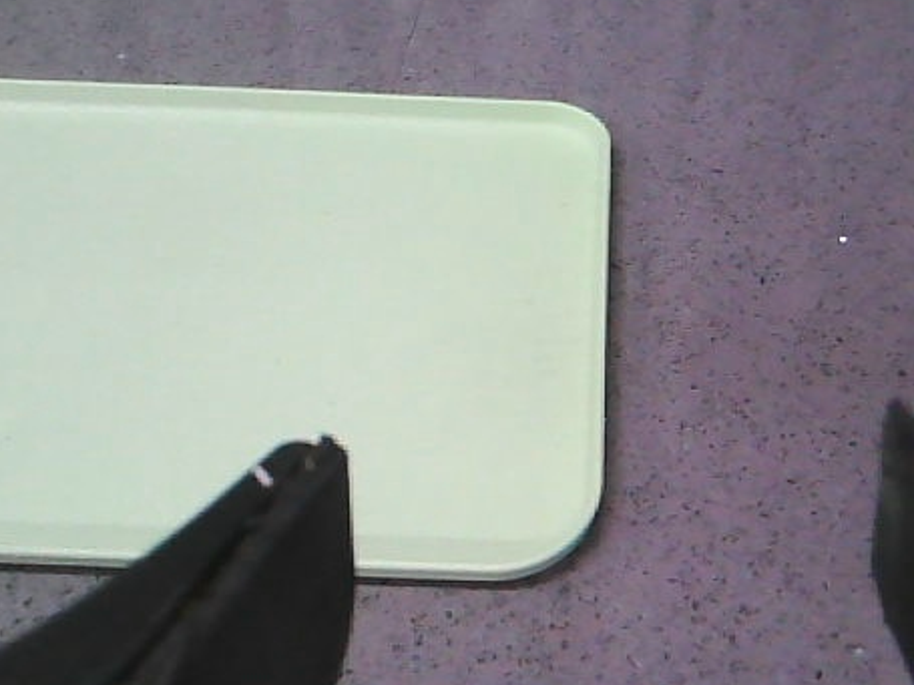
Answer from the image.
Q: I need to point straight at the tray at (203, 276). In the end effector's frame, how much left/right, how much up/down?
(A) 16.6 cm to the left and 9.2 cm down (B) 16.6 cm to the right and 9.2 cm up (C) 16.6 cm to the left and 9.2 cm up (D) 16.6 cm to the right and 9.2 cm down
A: A
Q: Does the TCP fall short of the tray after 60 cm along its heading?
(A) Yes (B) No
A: B
